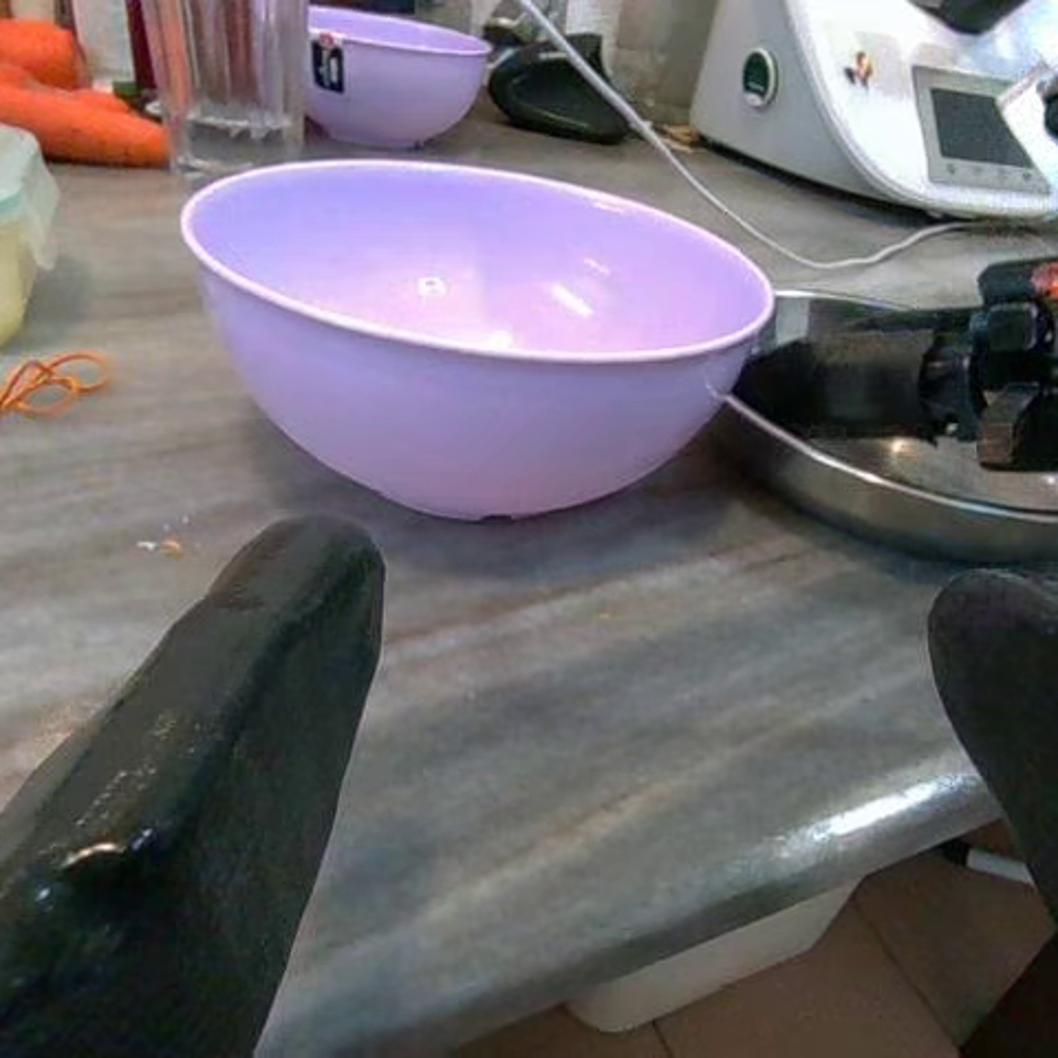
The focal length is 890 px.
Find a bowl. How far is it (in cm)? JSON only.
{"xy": [519, 320], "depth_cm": 28.8}
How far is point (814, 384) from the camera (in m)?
0.263
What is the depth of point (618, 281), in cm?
28.5
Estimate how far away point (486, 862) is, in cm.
15.0
